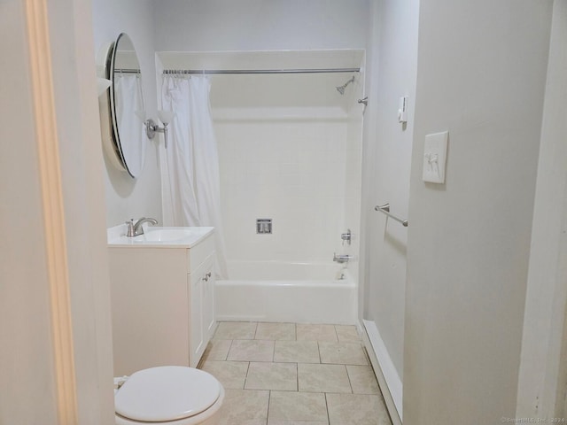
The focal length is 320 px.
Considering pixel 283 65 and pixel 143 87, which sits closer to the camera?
pixel 143 87

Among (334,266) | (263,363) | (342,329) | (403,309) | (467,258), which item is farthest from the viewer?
(334,266)

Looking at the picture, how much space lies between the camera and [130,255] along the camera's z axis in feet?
5.41

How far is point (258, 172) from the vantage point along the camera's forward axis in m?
3.24

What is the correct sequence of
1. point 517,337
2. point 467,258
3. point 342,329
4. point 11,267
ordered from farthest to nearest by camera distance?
point 342,329, point 467,258, point 517,337, point 11,267

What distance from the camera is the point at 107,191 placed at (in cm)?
176

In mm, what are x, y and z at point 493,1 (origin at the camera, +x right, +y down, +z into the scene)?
(391, -395, 596)

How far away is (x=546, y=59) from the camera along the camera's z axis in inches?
18.1

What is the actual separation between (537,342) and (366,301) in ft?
6.11

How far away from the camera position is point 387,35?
73.4 inches

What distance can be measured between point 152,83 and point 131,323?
1713 millimetres

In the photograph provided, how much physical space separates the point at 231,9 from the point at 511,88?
7.63 ft

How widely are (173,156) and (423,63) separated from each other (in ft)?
6.80

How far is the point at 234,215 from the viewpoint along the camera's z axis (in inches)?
130

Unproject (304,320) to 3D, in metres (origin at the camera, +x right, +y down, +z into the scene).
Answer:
(0.16, 0.85, 2.51)

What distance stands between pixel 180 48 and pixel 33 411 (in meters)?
2.48

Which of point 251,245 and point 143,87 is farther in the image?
point 251,245

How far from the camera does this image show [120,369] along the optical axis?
174 cm

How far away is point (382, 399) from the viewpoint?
167 cm

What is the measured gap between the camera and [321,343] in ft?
7.30

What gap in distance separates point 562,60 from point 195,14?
2506mm

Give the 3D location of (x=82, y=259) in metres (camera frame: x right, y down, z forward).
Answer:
(-0.30, 0.07, 0.48)

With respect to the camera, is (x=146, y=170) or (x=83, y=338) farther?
(x=146, y=170)
